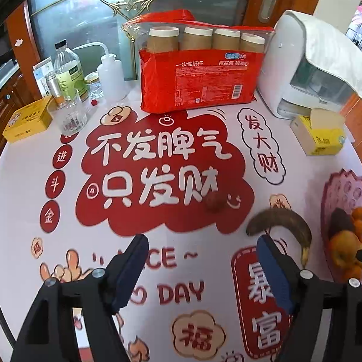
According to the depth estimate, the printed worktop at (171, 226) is 11 inches from the camera.
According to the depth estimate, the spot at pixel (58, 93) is 14 inches from the camera.
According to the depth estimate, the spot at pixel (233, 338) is 8 inches from the camera.
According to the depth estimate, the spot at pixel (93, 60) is 14 inches from the camera.
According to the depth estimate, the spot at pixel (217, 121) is 15 inches from the camera.
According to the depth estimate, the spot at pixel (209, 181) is 13 inches from the camera.
